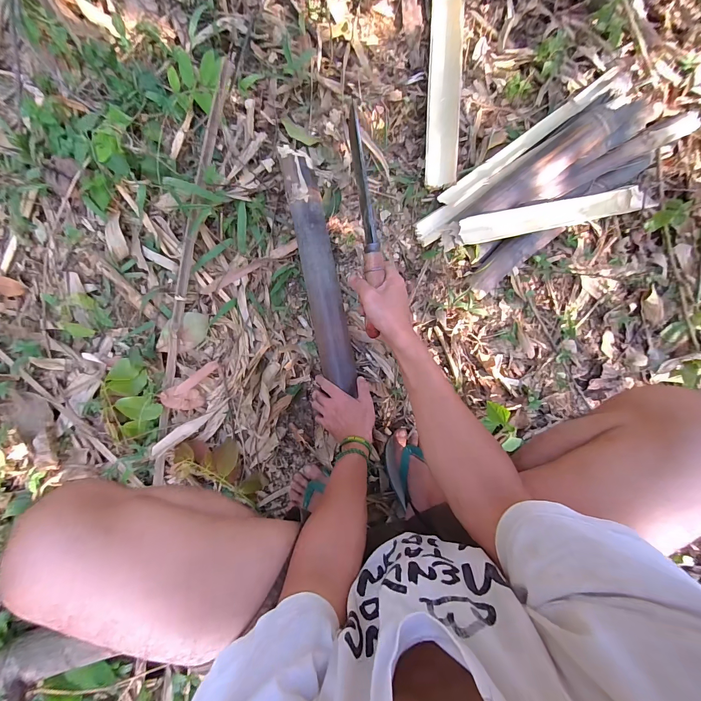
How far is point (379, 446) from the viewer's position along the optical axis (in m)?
0.71

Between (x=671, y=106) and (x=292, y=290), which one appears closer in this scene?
(x=292, y=290)

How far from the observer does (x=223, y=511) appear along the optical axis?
15.77 inches

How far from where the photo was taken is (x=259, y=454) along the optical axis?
2.271 ft

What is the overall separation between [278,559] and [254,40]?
3.288ft

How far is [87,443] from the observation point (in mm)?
664

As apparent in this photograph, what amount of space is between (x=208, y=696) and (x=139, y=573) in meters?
0.12

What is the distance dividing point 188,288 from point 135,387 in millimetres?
232

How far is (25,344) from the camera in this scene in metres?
0.66

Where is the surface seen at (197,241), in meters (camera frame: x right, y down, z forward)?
(-0.328, -0.235, 0.698)

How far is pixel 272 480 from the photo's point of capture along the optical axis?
0.70 m

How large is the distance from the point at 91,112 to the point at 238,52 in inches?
13.14

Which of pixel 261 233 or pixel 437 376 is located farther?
pixel 261 233

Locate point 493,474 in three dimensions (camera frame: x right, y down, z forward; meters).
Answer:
(0.158, 0.137, 0.357)

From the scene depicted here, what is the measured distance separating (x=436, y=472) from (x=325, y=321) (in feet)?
1.19

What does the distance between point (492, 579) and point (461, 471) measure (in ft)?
0.37

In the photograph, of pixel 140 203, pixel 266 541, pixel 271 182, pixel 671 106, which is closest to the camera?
pixel 266 541

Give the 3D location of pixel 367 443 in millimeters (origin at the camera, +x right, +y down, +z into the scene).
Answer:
(28, 160, 558)

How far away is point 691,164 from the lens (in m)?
0.81

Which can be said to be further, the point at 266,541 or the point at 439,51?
the point at 439,51

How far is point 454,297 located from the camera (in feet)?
2.42

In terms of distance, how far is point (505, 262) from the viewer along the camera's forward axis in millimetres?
735

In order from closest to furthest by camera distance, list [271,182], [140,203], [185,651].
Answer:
[185,651]
[140,203]
[271,182]
